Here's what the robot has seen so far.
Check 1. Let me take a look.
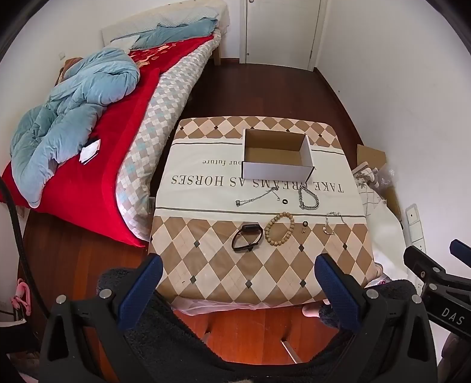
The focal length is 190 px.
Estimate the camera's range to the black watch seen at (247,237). Around 410 mm
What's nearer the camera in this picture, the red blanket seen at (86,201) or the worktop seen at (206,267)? The worktop
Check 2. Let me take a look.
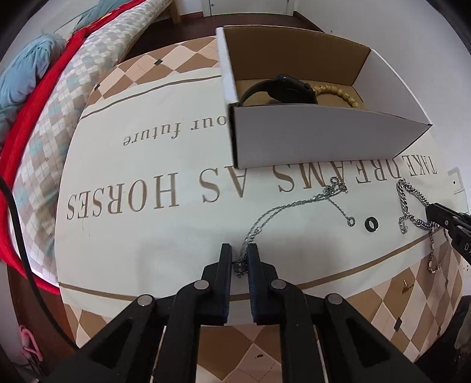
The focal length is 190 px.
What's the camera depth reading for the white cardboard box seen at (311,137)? Around 111 mm
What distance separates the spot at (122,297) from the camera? Around 115 mm
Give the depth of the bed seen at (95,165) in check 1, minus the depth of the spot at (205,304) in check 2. 399 mm
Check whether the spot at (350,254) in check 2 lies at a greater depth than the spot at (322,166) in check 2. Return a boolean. False
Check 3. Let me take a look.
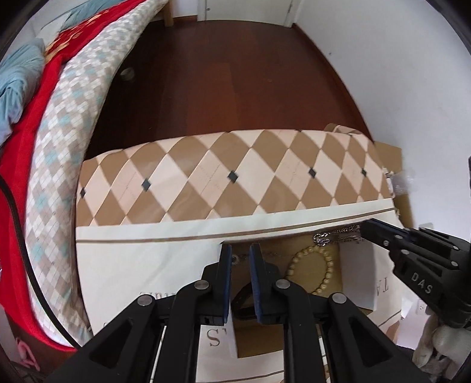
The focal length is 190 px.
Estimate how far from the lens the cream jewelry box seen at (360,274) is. Around 183 mm
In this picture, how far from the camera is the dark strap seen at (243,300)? Around 188 mm
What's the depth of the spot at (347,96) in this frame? Around 920 mm
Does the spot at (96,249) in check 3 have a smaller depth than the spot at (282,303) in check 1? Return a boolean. True
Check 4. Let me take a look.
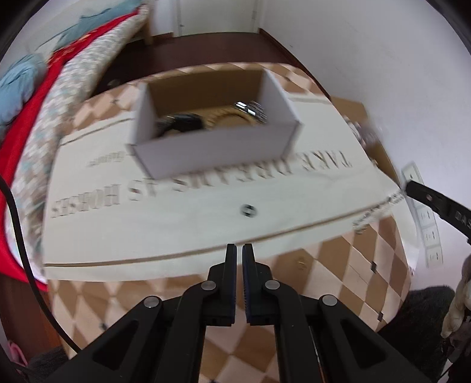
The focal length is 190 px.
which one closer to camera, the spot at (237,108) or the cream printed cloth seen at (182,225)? The cream printed cloth seen at (182,225)
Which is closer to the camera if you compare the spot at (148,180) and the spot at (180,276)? The spot at (180,276)
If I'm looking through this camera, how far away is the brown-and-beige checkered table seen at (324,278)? Around 183 mm
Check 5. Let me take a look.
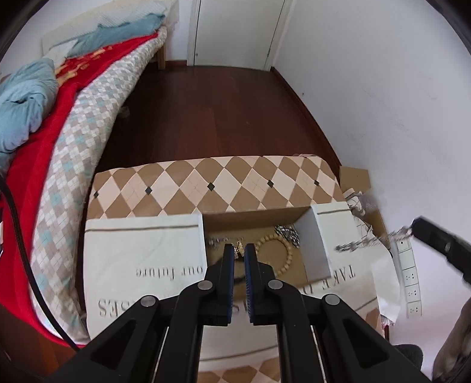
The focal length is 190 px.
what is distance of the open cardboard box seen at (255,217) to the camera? Around 280 mm
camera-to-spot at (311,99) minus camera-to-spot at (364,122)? Around 471 mm
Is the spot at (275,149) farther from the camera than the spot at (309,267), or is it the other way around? The spot at (275,149)
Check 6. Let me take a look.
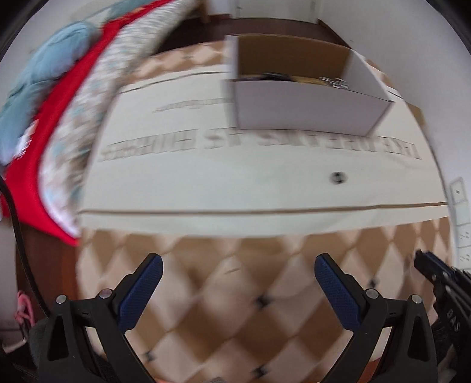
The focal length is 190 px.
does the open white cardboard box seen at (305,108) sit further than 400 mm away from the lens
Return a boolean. False
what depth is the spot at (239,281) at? Around 150 mm
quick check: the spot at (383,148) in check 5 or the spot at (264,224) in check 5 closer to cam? The spot at (264,224) in check 5
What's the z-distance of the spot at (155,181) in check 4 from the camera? Around 217 mm
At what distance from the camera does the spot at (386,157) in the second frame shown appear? Around 144 mm
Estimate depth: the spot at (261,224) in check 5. Around 309 mm
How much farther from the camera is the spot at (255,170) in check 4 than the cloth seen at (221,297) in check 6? 87 mm
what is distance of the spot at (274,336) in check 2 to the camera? Around 104 mm
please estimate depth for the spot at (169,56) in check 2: Around 216 mm
